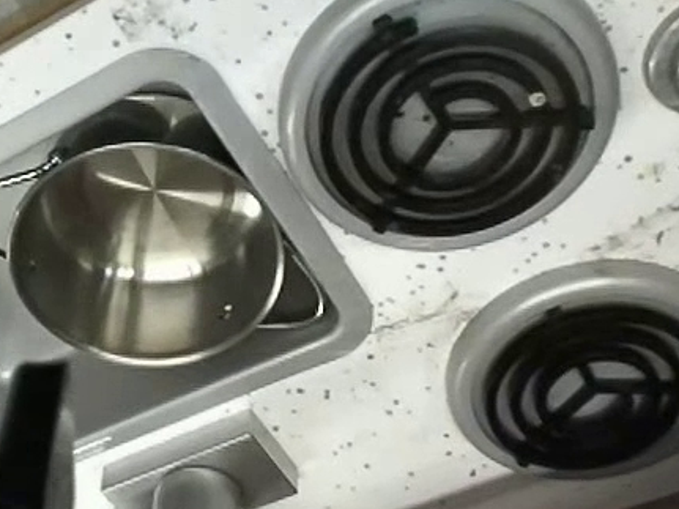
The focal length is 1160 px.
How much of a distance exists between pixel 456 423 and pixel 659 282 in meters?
0.13

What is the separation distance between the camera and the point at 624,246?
0.54 metres

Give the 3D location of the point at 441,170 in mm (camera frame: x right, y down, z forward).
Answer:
(42, -35, 498)

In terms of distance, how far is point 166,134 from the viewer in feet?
1.65

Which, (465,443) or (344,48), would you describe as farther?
(465,443)

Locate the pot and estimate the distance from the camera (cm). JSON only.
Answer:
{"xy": [148, 248], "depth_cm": 56.1}

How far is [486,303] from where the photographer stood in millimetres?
557

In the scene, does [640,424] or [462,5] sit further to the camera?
[640,424]

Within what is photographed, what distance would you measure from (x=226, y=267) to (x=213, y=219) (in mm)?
27

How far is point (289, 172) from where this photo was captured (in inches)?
19.93

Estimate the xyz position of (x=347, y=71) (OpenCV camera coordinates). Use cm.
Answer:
(0.2, -7.3, 46.7)

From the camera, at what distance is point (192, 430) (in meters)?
0.61

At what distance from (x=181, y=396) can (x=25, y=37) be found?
0.20 meters

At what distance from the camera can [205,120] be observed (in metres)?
0.50

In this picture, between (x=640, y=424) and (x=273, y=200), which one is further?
(x=640, y=424)

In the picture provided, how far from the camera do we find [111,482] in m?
0.61

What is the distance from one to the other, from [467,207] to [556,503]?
0.21 meters

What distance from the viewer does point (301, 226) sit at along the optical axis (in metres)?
0.52
